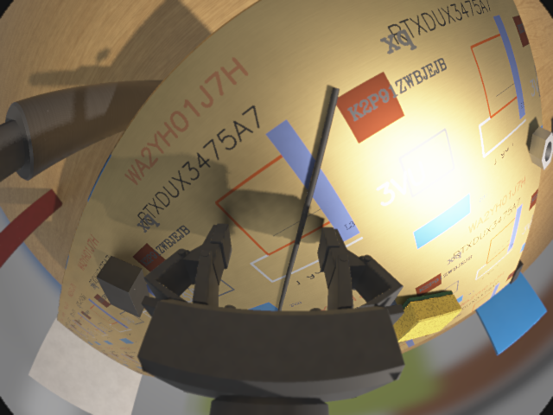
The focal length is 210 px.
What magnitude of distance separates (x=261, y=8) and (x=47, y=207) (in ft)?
7.25

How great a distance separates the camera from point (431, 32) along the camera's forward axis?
7.0 cm

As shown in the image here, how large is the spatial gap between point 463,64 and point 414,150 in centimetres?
8.0

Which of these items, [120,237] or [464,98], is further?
[120,237]

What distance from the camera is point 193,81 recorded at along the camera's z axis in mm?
97

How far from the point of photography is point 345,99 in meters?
0.10

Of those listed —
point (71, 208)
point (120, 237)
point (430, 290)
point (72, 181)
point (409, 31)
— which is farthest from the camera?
point (71, 208)

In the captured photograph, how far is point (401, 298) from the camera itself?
0.20 m

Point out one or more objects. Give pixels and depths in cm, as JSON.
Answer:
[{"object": "block", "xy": [123, 285], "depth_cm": 15.6}, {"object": "sponge", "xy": [426, 315], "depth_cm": 17.8}]

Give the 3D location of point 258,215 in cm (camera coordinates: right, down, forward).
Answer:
(-1.2, 0.6, 14.3)

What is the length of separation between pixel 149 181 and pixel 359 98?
14.8 cm

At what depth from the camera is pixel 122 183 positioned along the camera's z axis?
130 millimetres

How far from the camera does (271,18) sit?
7.8 cm

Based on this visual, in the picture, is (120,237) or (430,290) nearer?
(120,237)

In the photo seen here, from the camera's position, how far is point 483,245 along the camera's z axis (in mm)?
162

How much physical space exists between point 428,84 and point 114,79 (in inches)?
53.54

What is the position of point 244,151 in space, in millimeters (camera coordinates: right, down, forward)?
(-19, -33, 119)

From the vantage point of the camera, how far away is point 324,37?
0.08 meters
